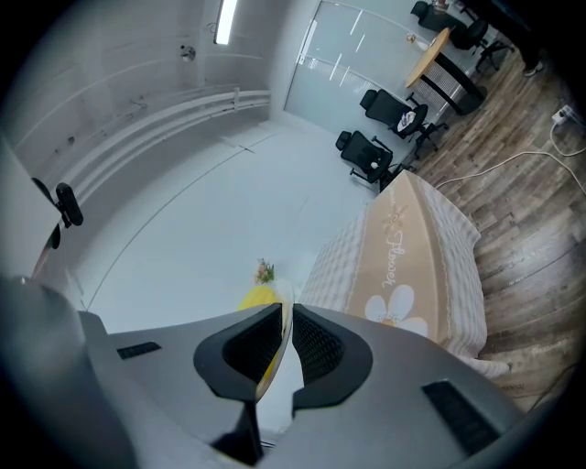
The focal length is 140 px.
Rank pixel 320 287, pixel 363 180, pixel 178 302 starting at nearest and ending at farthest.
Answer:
pixel 320 287, pixel 178 302, pixel 363 180

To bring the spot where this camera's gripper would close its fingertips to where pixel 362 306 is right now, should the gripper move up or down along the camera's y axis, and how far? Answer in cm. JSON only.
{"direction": "down", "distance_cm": 13.8}

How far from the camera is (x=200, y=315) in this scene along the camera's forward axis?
759 mm

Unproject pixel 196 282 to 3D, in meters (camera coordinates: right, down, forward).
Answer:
(-0.681, 0.345, 0.852)

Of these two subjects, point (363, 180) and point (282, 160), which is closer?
point (282, 160)

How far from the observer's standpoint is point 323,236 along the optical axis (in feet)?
4.32

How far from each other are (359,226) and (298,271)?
25.09 inches

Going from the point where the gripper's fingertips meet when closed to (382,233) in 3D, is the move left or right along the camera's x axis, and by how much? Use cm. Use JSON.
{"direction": "right", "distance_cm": 31.1}

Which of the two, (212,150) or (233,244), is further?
(212,150)

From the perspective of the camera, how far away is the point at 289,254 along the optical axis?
44.98 inches

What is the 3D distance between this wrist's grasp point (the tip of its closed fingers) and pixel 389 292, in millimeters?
286

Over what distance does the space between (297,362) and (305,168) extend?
2.09 metres

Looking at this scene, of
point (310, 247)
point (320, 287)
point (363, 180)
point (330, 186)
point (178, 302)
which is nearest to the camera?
point (320, 287)

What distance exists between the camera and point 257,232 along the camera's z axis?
116.3 centimetres

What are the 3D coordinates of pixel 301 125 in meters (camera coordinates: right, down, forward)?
(0.202, -2.083, 2.218)

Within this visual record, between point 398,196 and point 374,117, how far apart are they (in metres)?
2.07

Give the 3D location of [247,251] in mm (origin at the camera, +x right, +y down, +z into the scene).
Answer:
(-344, 133, 1062)

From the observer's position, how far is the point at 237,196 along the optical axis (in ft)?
4.20

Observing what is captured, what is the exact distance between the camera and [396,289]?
24.6 centimetres

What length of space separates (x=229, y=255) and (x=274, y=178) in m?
1.00

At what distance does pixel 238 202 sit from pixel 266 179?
0.45 meters

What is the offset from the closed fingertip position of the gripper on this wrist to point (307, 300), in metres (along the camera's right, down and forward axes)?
(0.096, 0.314, 0.613)

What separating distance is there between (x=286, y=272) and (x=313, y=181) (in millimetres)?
1198

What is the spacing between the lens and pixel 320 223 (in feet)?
4.56

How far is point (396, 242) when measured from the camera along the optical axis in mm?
323

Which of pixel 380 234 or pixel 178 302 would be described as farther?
pixel 178 302

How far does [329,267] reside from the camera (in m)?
0.71
